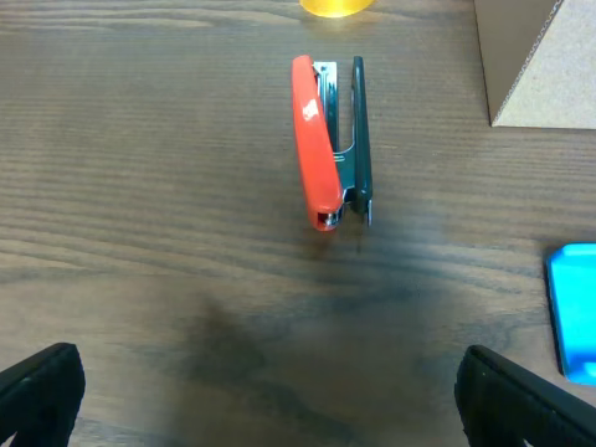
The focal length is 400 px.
(1) How far away does the spot at (175, 256) sit from the point where this was shot, in mm?
Solution: ~194 millimetres
(2) What distance separates the spot at (260, 101) from the camera, in mm?
Solution: ~238 millimetres
(3) From the camera, how far is the spot at (263, 397), in mm?
Solution: ~164 millimetres
(4) Which is closer: the spot at (365, 18), the spot at (360, 167)?
Solution: the spot at (360, 167)
(5) From the camera, how far is the spot at (360, 55), in mm?
Solution: ~250 millimetres
